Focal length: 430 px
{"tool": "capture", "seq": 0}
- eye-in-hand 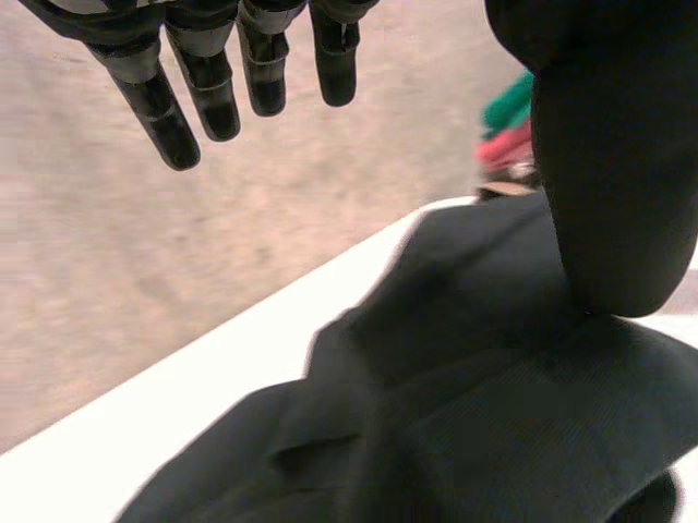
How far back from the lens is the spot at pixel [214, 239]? About 692 millimeters
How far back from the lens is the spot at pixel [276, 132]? About 756 millimeters
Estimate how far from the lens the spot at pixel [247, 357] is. About 525 millimeters
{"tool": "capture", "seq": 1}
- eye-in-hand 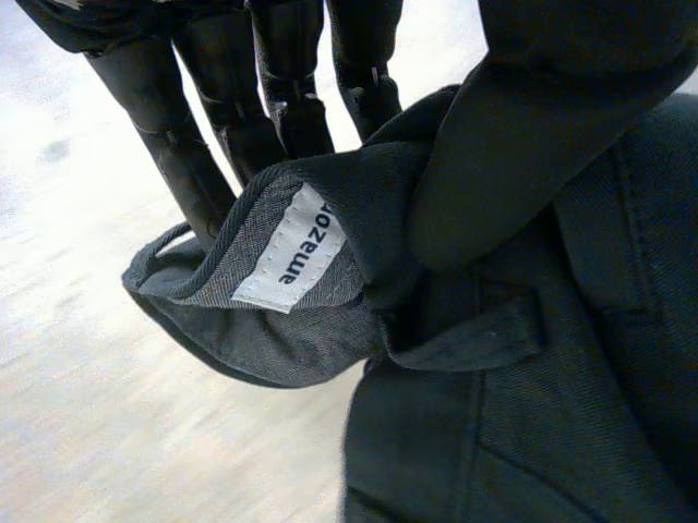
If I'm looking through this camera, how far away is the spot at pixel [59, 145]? About 777 millimeters
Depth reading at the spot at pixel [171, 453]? About 576 millimeters
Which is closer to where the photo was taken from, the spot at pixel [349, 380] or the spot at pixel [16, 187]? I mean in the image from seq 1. The spot at pixel [349, 380]
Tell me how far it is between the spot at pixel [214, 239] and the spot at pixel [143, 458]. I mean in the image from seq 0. About 373 millimeters
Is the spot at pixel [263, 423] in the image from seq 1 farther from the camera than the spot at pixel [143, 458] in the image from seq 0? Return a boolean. True
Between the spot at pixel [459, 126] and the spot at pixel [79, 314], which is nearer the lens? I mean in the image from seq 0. The spot at pixel [79, 314]
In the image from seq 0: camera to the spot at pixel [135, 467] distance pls About 381 millimeters
